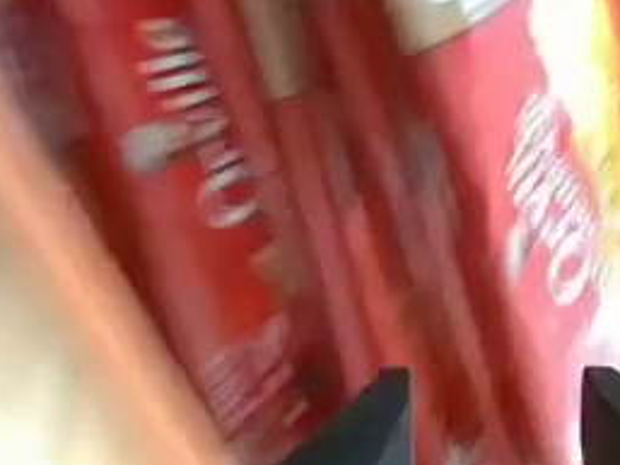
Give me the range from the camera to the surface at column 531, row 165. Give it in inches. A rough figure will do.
7

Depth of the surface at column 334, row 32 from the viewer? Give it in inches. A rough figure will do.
7

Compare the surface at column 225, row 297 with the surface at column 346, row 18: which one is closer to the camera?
surface at column 346, row 18

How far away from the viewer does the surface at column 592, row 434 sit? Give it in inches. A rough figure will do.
4

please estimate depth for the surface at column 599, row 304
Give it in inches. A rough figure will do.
8

